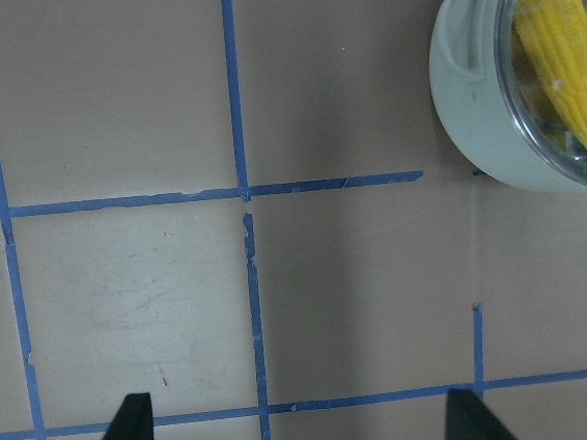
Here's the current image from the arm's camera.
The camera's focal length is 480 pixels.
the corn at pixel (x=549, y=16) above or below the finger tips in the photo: Above.
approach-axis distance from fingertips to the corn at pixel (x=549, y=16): 250mm.
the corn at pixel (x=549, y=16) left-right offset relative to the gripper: 219mm to the right.
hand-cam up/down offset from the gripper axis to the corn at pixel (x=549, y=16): 203mm up.
